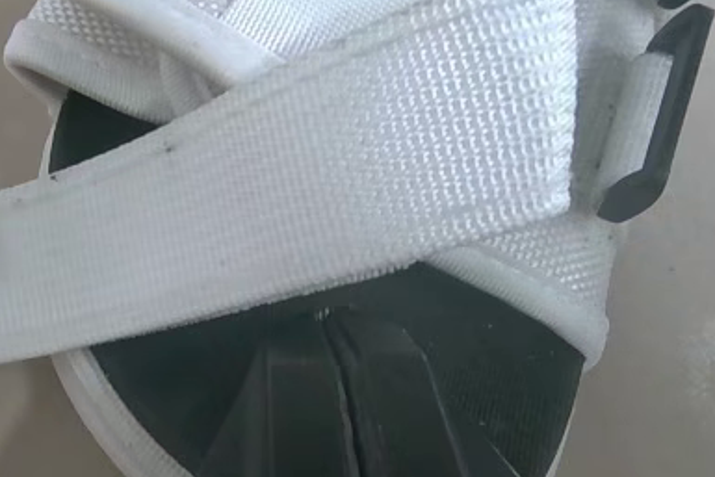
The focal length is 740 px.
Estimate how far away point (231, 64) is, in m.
0.095
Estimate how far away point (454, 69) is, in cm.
8.5
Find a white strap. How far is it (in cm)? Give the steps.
Pixel: (415, 138)
Endpoints: (234, 90), (302, 292)
Span in the image = √((302 − 234)² + (292 − 90)²) = 213 px
Physical span ≈ 2.7 cm
Depth = focal length × physical span / span in the image = 740 × 2.7 / 213 = 9.4 cm
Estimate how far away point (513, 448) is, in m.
0.104
